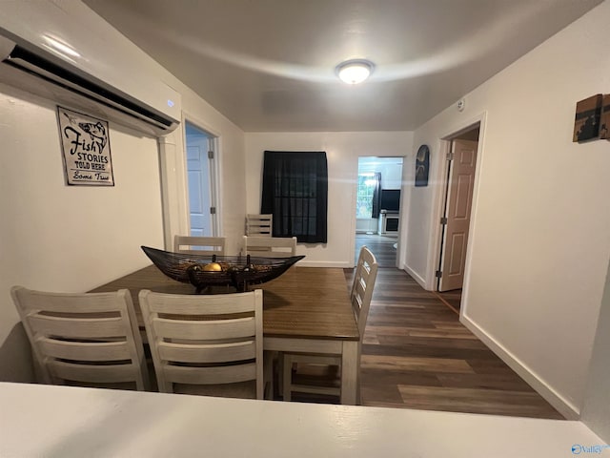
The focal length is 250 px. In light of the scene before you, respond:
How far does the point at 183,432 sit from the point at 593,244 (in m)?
2.01

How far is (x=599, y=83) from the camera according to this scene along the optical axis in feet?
4.30

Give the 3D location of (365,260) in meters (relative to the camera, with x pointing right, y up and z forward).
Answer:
(0.37, -0.20, 1.51)

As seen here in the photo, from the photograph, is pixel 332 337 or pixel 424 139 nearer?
pixel 332 337

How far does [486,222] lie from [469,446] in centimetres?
222

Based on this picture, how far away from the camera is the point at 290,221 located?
4156 millimetres

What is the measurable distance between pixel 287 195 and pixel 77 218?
294cm

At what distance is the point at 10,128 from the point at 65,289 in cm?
79

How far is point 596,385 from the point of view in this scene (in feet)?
1.46

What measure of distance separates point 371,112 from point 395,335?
248cm

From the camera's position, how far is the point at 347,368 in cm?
107

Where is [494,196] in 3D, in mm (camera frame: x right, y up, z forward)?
(1596, 277, 2084)

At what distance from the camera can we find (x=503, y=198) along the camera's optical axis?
198 centimetres

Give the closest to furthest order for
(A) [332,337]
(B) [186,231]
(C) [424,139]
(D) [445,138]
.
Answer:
(A) [332,337] < (B) [186,231] < (D) [445,138] < (C) [424,139]

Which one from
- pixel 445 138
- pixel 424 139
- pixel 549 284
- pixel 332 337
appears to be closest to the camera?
pixel 332 337

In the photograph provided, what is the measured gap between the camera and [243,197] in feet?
13.2

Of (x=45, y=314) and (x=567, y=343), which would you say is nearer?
(x=45, y=314)

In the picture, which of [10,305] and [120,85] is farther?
[120,85]

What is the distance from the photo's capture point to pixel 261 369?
1.00 metres

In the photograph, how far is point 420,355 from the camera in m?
2.03

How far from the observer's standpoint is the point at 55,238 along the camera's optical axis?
49.1 inches

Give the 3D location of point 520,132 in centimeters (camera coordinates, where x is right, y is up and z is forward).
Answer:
(158, 71, 181)

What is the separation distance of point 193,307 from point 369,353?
1.67 m
